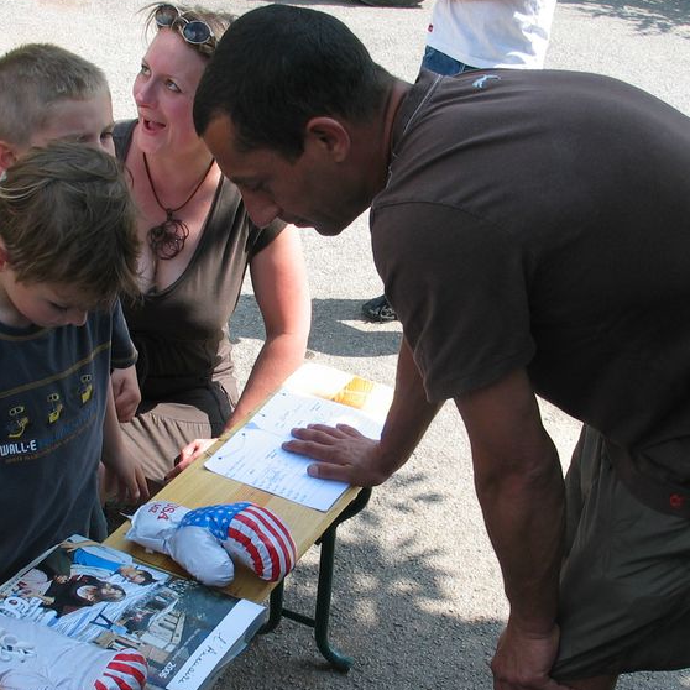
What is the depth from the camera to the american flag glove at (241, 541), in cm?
211.9
